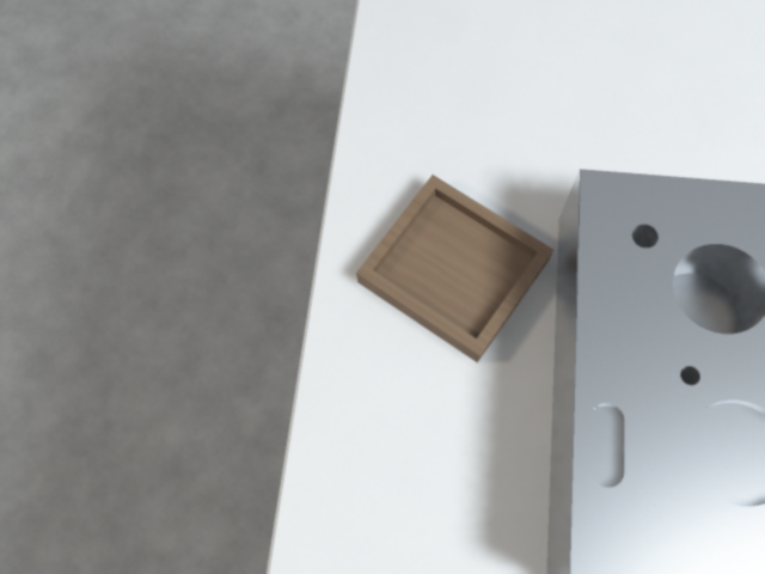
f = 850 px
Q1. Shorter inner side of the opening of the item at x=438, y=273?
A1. 6cm

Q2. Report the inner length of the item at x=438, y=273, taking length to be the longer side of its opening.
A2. 7cm

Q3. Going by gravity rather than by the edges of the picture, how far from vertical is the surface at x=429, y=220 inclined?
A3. 90 deg

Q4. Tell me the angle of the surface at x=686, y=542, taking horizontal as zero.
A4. 0 deg

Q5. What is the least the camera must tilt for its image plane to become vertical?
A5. 70 deg

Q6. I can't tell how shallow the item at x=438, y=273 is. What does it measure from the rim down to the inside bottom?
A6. 1cm

